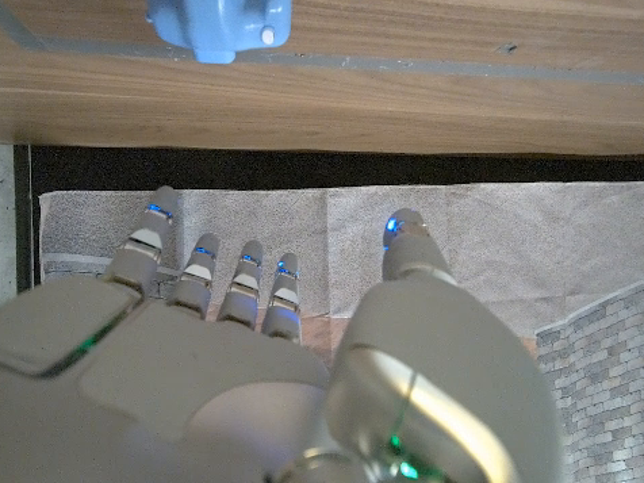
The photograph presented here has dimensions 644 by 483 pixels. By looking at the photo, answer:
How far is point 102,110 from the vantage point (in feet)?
1.12

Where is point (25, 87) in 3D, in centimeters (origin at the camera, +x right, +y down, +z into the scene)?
(-31.0, -14.9, 28.4)

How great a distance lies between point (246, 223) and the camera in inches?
18.26

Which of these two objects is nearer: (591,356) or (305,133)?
(305,133)

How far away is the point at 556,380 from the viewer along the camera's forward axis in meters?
0.59

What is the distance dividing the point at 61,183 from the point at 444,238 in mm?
643

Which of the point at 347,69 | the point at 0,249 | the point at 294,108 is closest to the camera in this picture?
the point at 347,69

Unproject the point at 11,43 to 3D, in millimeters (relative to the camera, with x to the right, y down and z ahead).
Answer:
(-260, -153, 228)

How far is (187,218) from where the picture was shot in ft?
1.45

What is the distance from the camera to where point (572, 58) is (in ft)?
1.05

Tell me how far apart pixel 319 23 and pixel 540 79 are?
25.9cm

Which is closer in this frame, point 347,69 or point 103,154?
point 347,69

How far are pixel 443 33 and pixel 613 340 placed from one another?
662 mm

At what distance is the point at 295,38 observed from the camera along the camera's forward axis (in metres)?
0.26

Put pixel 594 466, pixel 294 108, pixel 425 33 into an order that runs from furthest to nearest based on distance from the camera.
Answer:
pixel 594 466 > pixel 294 108 > pixel 425 33

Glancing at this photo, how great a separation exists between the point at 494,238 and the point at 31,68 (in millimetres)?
672

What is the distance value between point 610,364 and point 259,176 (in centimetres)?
73.1

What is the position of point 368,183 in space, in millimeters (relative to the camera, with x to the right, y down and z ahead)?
(78, -93, 538)

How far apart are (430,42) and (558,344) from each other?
1.872 feet

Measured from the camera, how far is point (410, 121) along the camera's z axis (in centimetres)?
43.4

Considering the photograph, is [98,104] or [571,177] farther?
[571,177]

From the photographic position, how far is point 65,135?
0.40 meters

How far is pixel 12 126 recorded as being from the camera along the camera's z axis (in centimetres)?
36.2
